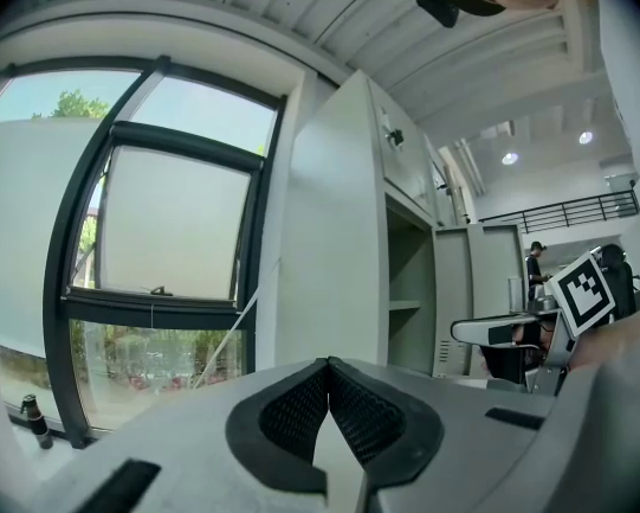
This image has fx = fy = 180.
Find the distance between the point at <257, 258> and the camera.
Options: 55.4 centimeters | 81.1 centimeters
Answer:
81.1 centimeters
What's the spatial distance between the point at <205, 156> and the point at <372, 204>?
Options: 44.2 centimeters | 94.6 centimeters
Answer:
94.6 centimeters
Tell me the depth offset from the point at <205, 156> to the point at <461, 138>.
Options: 105.1 centimeters | 48.9 centimeters
Answer:
48.9 centimeters
the depth at the point at <232, 154>?
Options: 83.2 centimeters | 123.1 centimeters
Answer:
83.2 centimeters
How far is the point at <264, 326> from me, looking through this camera?
Options: 129.8 centimeters | 65.6 centimeters
Answer:
65.6 centimeters
